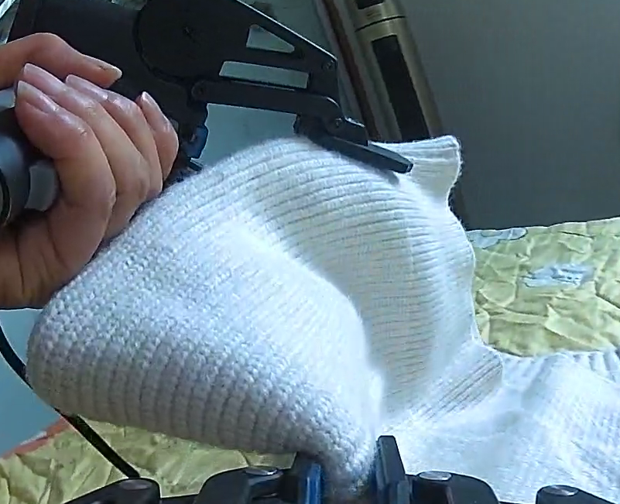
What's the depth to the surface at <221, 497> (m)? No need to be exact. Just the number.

0.09

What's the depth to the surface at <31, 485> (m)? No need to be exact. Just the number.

0.42

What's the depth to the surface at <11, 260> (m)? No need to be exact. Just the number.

0.14

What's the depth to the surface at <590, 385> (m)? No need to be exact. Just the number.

0.29

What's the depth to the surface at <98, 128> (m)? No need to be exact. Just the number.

0.15

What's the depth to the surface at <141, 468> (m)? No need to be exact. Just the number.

0.40

